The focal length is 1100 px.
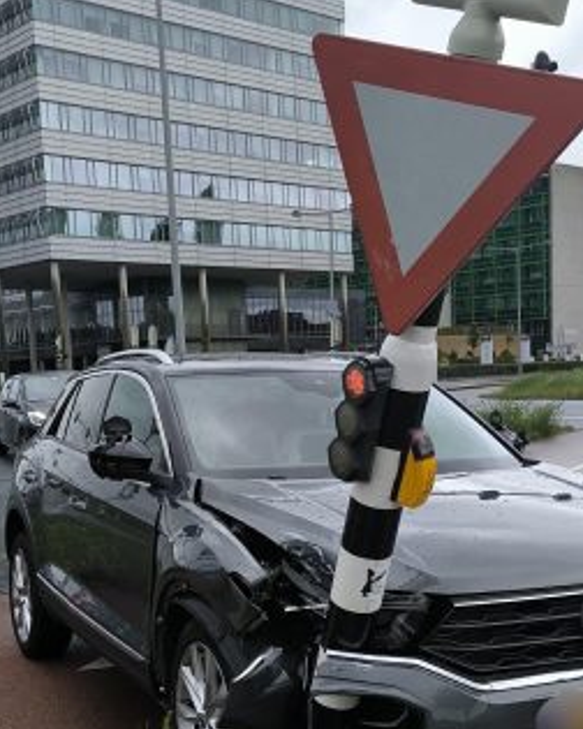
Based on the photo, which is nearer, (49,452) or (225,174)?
(49,452)

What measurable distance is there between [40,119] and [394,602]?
61227 mm

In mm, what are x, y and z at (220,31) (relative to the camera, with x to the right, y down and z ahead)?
(-4327, -20257, 70098)

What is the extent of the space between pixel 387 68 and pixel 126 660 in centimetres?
280

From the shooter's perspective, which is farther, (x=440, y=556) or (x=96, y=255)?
(x=96, y=255)

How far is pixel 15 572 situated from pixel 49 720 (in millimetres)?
1517

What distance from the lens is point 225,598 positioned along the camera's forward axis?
11.9 feet

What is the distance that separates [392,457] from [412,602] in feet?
1.98

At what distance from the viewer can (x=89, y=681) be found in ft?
18.8

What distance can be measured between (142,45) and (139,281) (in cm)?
1619

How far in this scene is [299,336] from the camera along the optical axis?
79214 millimetres

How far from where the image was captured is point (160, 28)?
86.0 feet

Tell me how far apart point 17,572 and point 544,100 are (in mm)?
4740

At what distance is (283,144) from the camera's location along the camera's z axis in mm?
74054

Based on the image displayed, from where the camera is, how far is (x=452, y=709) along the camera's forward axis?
307cm

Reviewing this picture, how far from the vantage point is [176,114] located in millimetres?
67106

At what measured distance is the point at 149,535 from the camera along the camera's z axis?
442cm

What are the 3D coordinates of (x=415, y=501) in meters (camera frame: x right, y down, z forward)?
(0.33, 0.36, 2.90)

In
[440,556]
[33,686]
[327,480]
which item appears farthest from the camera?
[33,686]

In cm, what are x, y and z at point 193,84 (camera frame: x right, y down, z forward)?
(-588, -1660, 6807)

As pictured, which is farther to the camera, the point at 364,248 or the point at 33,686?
the point at 33,686

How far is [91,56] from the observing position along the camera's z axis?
64031 mm

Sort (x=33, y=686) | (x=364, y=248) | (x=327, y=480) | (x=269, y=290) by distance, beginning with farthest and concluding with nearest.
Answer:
1. (x=269, y=290)
2. (x=33, y=686)
3. (x=327, y=480)
4. (x=364, y=248)
